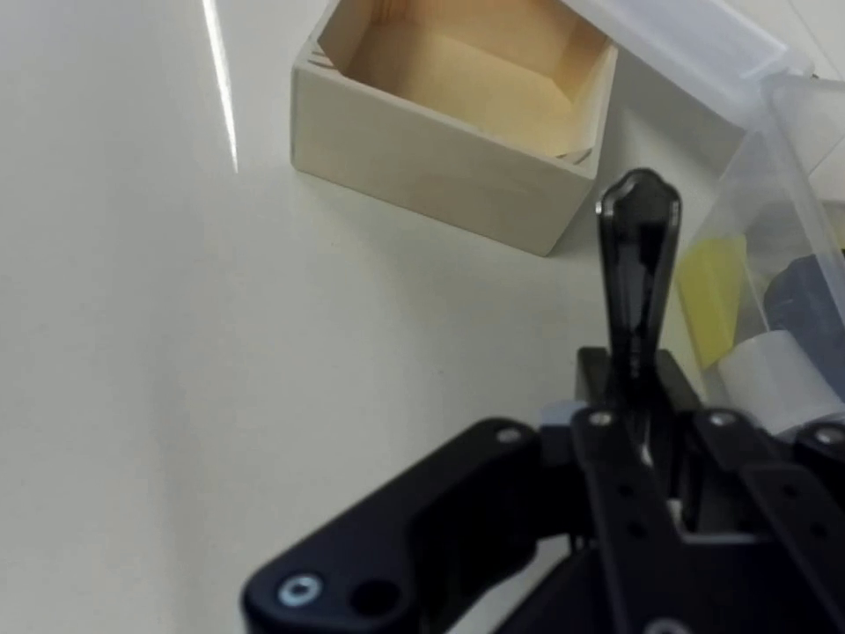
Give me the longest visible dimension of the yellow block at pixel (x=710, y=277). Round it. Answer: 0.06 meters
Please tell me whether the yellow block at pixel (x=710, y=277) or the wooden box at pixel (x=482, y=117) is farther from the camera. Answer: the wooden box
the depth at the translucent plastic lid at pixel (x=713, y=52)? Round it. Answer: 0.34 meters
